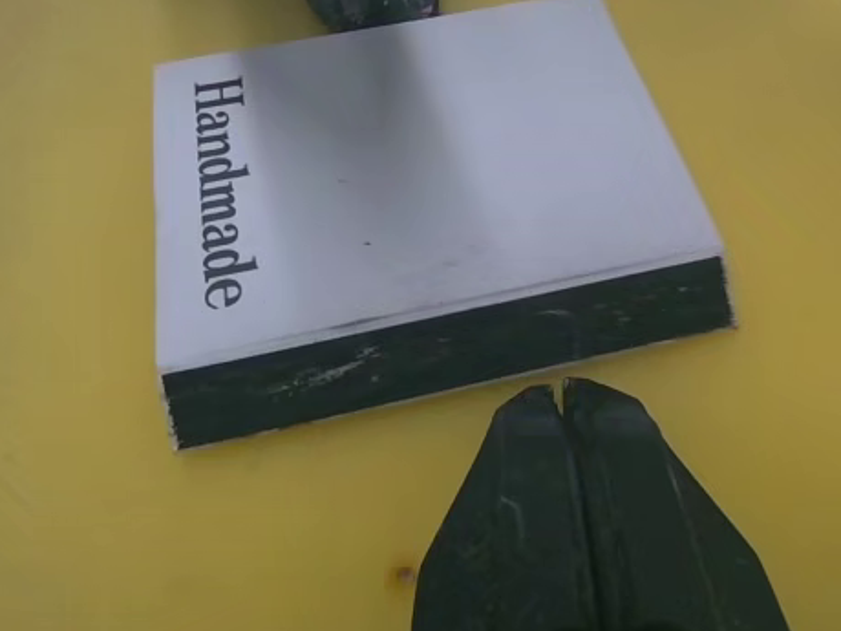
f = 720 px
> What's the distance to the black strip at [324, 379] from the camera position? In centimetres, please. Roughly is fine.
10
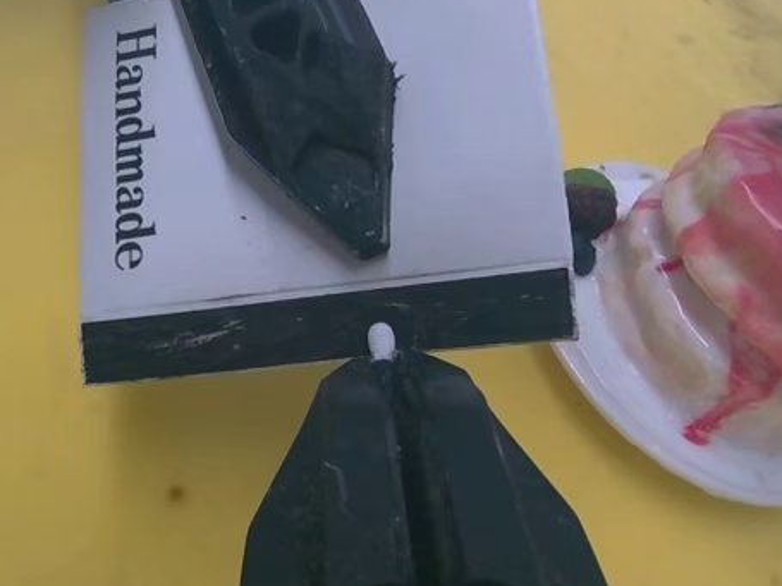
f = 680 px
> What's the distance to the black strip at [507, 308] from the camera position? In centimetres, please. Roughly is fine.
10
